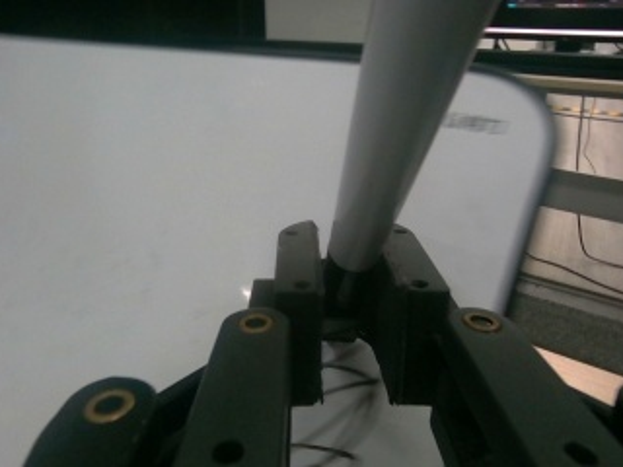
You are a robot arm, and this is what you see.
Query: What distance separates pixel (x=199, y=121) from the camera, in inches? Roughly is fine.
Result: Pixel (x=199, y=121) sits about 7 inches away.
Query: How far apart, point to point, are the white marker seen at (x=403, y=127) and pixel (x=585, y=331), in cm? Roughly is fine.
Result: About 167 centimetres.
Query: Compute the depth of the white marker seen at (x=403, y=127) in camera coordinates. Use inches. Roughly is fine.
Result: It's roughly 2 inches from the lens.
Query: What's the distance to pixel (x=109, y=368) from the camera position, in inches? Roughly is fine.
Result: 5 inches or so.
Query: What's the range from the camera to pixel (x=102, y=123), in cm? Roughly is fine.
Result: That's 20 centimetres.
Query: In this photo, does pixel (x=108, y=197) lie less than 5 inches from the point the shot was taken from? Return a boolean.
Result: false
